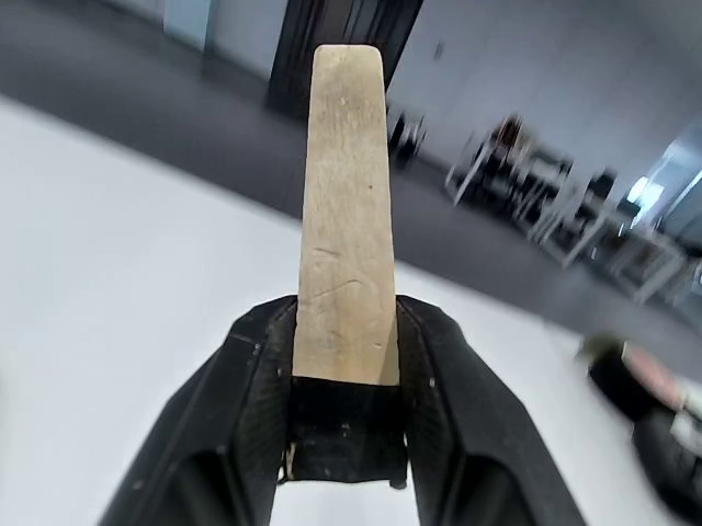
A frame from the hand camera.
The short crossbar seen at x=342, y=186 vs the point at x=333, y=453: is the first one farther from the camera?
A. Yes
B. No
A
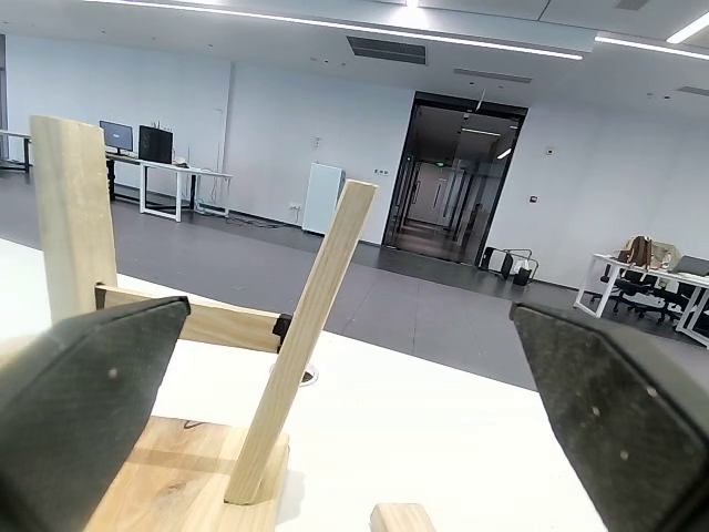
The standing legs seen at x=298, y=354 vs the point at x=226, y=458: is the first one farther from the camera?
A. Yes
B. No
B
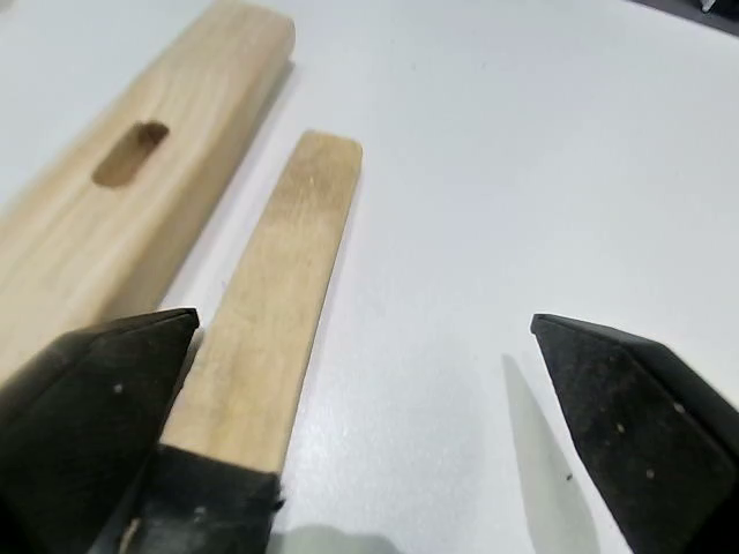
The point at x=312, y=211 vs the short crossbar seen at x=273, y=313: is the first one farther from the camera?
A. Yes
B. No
A
